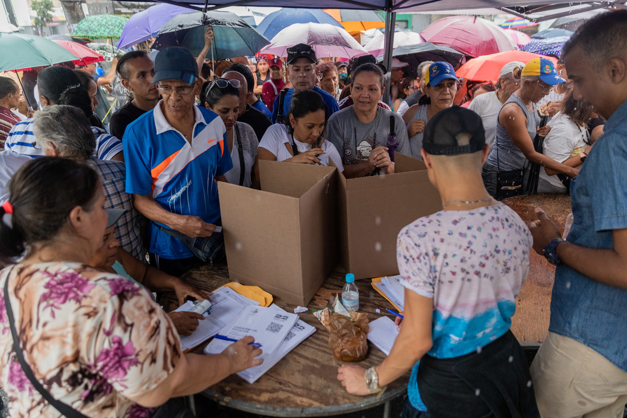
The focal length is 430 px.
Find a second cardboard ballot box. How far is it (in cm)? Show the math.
Location: (283, 229)
Opposite edges: (275, 294), (289, 163)
Apparent size = sqrt((289 - 275)^2 + (294 - 163)^2) = 132 px
Real size: about 39.8 cm
Depth = focal length * real size / apparent size = 430 * 39.8 / 132 = 129.7 cm
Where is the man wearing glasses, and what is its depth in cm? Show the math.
Location: (176, 163)
Opposite edges: (176, 46), (176, 275)
Apparent size = 275 - 46 = 229 px
Real size: about 80.8 cm
Depth = focal length * real size / apparent size = 430 * 80.8 / 229 = 151.7 cm
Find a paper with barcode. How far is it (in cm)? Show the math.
Location: (268, 357)
Opposite edges: (207, 353), (315, 331)
Apparent size = sqrt((315 - 207)^2 + (353 - 331)^2) = 110 px
Real size: about 29.5 cm
Depth = focal length * real size / apparent size = 430 * 29.5 / 110 = 115.3 cm
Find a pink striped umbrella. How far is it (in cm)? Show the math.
Location: (469, 35)
Opposite edges: (424, 29), (515, 44)
Apparent size = sqrt((515 - 424)^2 + (44 - 29)^2) = 92 px
Real size: about 95.4 cm
Depth = focal length * real size / apparent size = 430 * 95.4 / 92 = 445.9 cm
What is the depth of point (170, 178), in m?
1.50
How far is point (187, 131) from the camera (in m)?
1.56
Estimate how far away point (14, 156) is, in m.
1.58
